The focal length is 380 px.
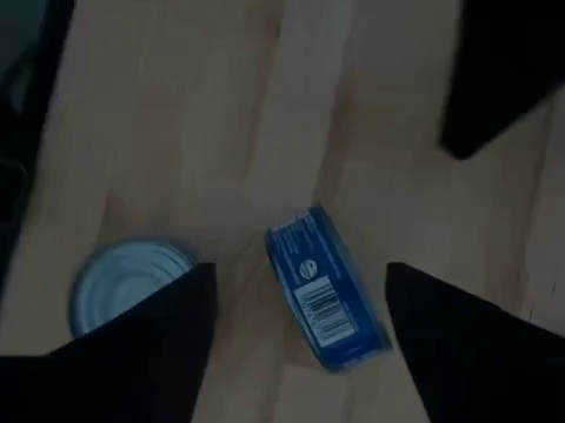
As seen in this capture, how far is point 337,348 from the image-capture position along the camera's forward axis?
0.161 metres

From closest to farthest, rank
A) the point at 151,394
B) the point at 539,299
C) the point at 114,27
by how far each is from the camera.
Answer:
the point at 151,394, the point at 539,299, the point at 114,27

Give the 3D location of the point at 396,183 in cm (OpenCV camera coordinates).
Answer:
(7.3, -1.8, 24.9)

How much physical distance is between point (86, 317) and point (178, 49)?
18.4 centimetres

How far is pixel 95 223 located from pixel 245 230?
103mm

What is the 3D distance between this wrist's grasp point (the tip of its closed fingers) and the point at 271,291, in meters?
0.143

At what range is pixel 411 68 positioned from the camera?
253mm

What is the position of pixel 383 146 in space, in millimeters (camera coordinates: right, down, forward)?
(65, -42, 251)

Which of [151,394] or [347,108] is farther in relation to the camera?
[347,108]

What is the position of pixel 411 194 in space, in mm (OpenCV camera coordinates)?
(82, -11, 248)

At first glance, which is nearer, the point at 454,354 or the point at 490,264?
the point at 454,354

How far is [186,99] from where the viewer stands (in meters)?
0.257

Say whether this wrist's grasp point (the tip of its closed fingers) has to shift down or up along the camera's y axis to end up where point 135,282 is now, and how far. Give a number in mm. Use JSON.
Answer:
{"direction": "down", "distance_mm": 22}

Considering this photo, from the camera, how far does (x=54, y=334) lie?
0.251 m

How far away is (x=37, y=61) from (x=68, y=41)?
0.026 meters

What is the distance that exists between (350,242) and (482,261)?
83 mm

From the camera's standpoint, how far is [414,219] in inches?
9.73

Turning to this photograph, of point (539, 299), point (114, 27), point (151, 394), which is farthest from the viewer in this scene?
point (114, 27)

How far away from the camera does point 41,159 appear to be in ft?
0.848

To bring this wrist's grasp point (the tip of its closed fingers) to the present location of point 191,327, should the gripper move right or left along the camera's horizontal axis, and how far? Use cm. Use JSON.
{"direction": "left", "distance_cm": 2.5}

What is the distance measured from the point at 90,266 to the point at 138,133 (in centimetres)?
9.5

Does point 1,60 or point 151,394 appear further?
point 1,60

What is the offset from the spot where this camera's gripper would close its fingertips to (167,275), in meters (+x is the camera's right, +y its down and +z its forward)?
(-0.073, 0.018, 0.110)

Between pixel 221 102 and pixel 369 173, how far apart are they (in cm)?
10.8

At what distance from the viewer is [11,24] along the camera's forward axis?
0.260 meters

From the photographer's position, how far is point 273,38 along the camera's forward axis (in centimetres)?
25.8

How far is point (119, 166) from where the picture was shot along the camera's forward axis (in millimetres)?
256
